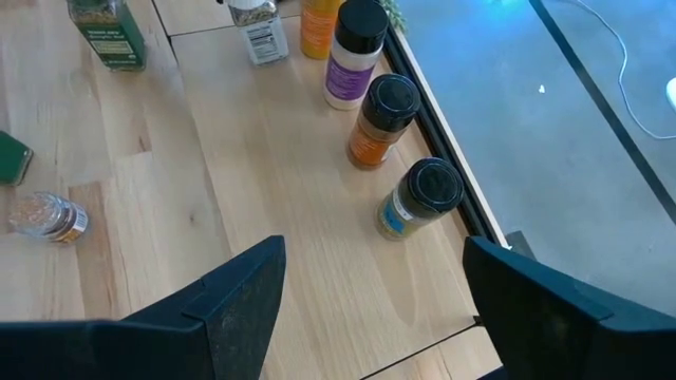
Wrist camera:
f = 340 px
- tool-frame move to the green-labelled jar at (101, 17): 24.9 centimeters left, then 9.9 centimeters up, then 27.7 centimeters forward
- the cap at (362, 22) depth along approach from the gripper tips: 22.3 centimeters
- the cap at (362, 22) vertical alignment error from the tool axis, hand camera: 8.8 centimeters up
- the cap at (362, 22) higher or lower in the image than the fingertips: higher
